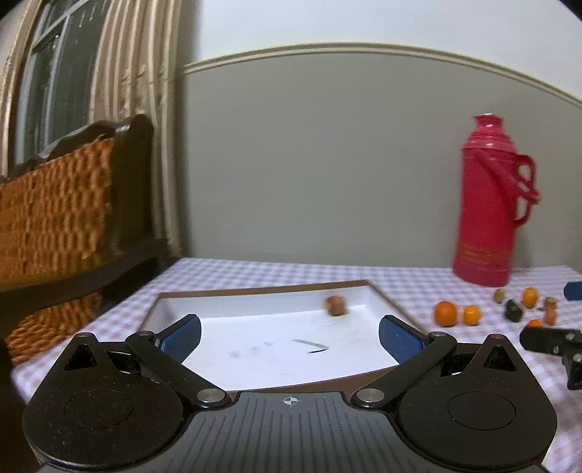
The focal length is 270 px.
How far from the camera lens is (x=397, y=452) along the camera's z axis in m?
0.040

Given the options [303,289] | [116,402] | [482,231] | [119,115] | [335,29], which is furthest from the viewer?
[119,115]

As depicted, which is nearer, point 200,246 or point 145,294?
point 145,294

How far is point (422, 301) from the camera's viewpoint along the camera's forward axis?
440mm

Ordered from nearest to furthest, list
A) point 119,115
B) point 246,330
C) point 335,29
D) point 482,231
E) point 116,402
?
point 116,402, point 246,330, point 482,231, point 335,29, point 119,115

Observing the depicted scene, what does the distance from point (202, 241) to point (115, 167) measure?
1.039 feet

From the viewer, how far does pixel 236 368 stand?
0.286 meters

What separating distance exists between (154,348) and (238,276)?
0.492 m

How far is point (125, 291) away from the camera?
53.1 cm

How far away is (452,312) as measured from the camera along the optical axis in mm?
343

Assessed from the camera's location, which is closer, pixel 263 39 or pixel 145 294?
pixel 145 294

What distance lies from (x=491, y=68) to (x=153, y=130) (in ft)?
3.088

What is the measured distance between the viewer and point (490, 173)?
41.6cm

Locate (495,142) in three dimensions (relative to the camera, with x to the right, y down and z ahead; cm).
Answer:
(41.5, -22.2, 40.6)

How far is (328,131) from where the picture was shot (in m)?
0.601

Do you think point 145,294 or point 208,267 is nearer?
point 145,294

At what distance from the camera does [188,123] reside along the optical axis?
0.655 metres

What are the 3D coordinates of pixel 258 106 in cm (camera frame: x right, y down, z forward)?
(-8.4, -36.3, 61.3)

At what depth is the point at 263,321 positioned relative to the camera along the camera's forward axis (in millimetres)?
387

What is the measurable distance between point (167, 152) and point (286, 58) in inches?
15.55

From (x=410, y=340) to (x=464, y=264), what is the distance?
521mm

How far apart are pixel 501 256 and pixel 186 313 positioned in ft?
1.999

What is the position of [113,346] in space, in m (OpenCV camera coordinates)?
(-0.066, 0.035, 0.081)
